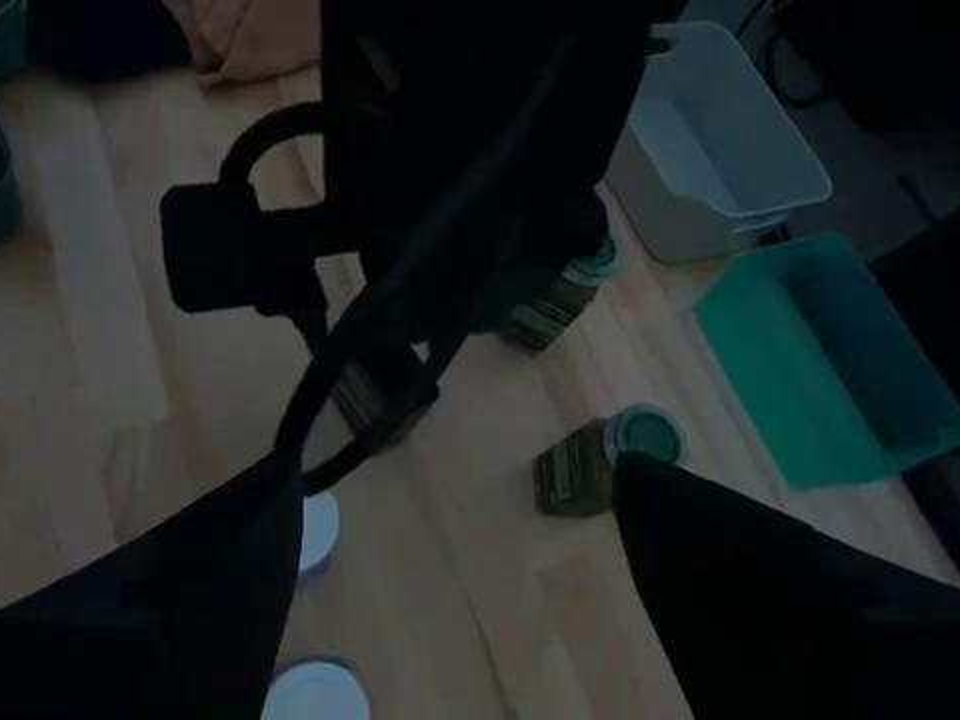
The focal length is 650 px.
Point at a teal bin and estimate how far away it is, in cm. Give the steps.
Pixel: (841, 389)
Opposite edges: (746, 411), (903, 321)
Apparent size = sqrt((903 - 746)**2 + (411 - 321)**2) = 181 px
Physical size ~ 13.8 cm
Distance = focal length * physical size / apparent size = 650 * 13.8 / 181 = 49.6 cm
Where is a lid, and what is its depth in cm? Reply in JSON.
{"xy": [317, 691], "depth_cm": 26.2}
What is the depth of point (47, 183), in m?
0.440
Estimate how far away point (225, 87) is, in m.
0.513
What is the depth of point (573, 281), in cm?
39.6
